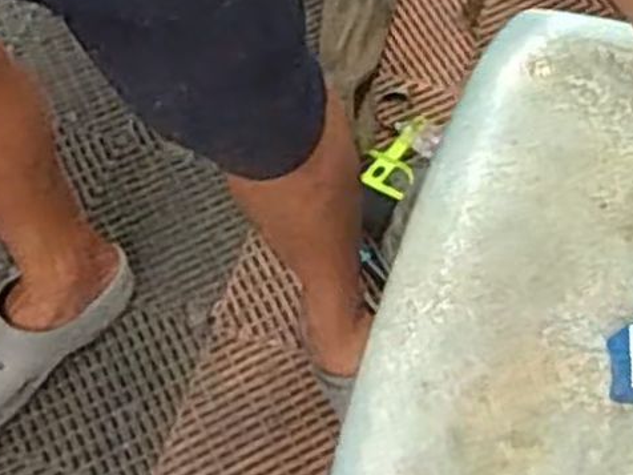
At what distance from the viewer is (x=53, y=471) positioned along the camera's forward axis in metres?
1.105

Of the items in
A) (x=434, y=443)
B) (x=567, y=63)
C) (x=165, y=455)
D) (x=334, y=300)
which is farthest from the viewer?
(x=165, y=455)

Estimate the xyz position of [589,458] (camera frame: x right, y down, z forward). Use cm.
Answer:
(16.6, 13.4, 58.4)

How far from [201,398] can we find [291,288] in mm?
161

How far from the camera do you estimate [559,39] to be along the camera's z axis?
2.265ft

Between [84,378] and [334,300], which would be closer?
[334,300]

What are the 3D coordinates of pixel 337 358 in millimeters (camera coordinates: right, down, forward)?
(23, 126, 1027)

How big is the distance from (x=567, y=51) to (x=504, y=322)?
8.34 inches

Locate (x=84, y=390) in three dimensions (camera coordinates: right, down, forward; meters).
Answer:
(-0.260, 0.172, 1.144)

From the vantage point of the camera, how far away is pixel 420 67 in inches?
51.23

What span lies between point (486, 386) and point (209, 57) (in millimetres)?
260

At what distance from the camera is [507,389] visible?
59.3 centimetres

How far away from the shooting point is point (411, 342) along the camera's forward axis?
1.983 ft

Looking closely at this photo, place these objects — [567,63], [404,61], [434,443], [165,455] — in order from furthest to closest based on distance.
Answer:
1. [404,61]
2. [165,455]
3. [567,63]
4. [434,443]

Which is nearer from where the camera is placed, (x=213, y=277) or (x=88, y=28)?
(x=88, y=28)

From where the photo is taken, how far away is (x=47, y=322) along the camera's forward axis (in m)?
1.087

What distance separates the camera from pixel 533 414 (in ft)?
1.938

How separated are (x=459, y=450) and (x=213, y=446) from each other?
0.573m

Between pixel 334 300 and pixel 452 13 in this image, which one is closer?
pixel 334 300

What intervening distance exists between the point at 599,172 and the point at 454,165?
100mm

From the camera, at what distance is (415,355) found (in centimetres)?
60.0

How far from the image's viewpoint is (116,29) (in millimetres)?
593

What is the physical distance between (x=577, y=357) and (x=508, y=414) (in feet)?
0.200
